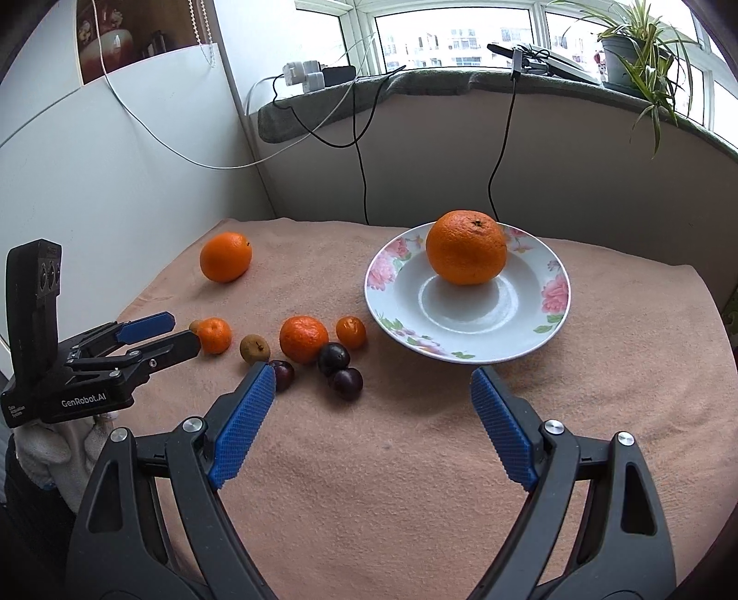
Question: Which is nearer to the camera, would you say: pixel (x=325, y=505) or pixel (x=361, y=414)? Answer in a sentence.
Answer: Pixel (x=325, y=505) is closest.

Question: Which is nearer to the camera, would you say: pixel (x=389, y=480) or pixel (x=266, y=427)? Answer in a sentence.
Answer: Pixel (x=389, y=480) is closest.

Question: Which is nearer to the camera, would you say: pixel (x=240, y=152) or pixel (x=552, y=116)? Answer in a sentence.
Answer: Pixel (x=552, y=116) is closest.

Question: pixel (x=278, y=491) further than 25 centimetres from cam
Answer: no

